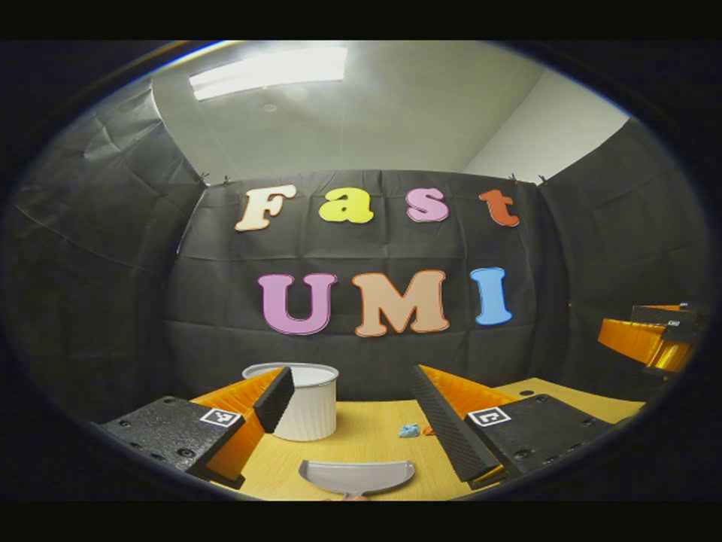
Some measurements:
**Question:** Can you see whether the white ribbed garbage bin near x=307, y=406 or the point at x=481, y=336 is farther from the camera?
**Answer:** point at x=481, y=336

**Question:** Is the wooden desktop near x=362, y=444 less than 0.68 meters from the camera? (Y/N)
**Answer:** Y

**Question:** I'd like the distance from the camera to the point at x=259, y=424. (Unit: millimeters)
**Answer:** 79

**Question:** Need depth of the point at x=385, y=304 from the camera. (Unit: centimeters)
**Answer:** 61.3

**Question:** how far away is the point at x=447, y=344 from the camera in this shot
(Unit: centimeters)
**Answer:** 59.3

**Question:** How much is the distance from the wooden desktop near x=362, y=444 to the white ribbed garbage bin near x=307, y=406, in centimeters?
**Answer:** 13.1

